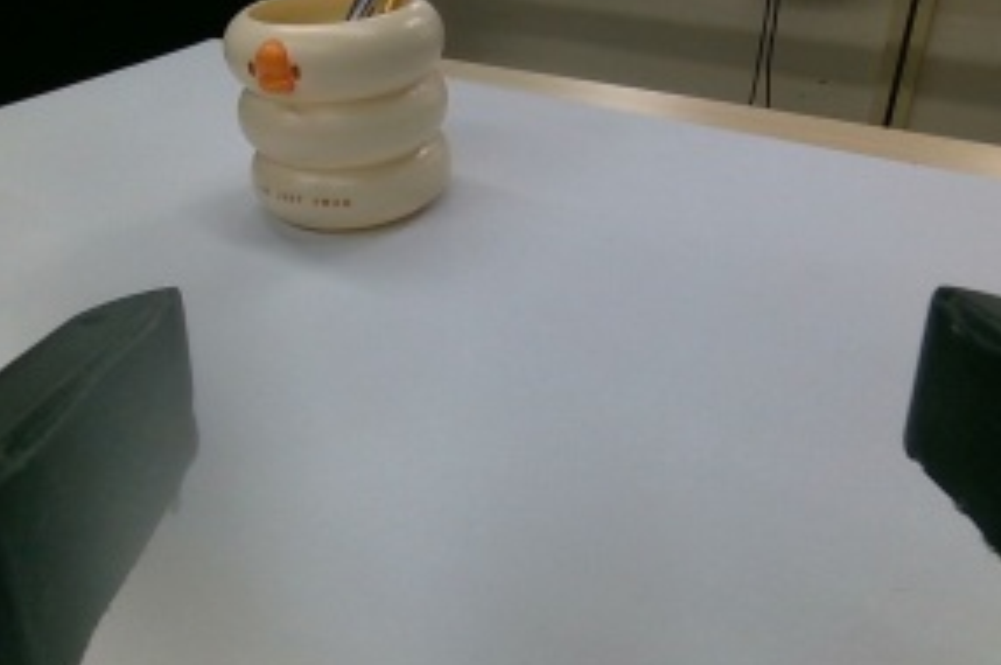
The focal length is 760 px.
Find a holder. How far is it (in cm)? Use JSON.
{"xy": [341, 106], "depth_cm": 33.6}
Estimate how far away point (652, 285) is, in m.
0.318
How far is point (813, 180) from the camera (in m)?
0.391
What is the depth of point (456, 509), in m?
0.222
